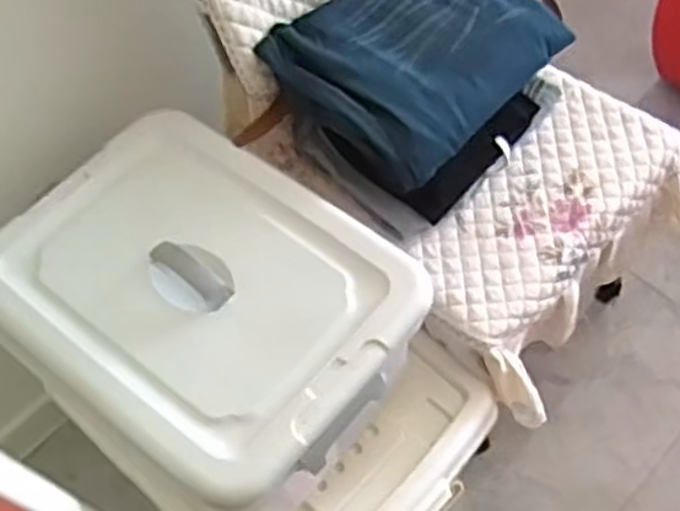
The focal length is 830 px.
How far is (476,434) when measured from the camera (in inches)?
39.55

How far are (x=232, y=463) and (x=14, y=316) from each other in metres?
0.300

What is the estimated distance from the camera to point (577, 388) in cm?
136.2

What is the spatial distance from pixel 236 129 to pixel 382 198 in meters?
0.196

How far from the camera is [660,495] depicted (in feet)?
4.036

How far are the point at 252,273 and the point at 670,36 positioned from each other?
0.994 metres

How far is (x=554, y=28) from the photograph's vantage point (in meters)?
1.026

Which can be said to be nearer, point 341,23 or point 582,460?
point 341,23

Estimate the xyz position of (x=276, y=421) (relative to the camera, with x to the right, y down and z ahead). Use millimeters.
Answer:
(-59, 157, 790)

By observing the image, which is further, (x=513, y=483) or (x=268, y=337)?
(x=513, y=483)

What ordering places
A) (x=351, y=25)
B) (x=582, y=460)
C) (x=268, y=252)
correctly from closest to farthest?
(x=268, y=252), (x=351, y=25), (x=582, y=460)

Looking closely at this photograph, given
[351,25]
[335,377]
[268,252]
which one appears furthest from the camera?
[351,25]

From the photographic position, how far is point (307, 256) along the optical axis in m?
0.890

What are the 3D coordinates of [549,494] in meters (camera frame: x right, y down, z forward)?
(0.331, 0.378, 1.271)

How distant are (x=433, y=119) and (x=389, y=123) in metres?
0.051

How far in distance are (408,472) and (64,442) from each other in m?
0.577

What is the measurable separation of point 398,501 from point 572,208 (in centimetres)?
42.3

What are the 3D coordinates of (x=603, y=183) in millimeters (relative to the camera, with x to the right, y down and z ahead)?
(335, -92, 1043)

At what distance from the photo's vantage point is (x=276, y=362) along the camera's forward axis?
2.775 ft

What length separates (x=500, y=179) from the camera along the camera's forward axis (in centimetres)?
106.7

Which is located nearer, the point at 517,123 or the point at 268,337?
the point at 268,337

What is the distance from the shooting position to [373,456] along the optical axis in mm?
1008

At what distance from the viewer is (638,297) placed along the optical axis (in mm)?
1416
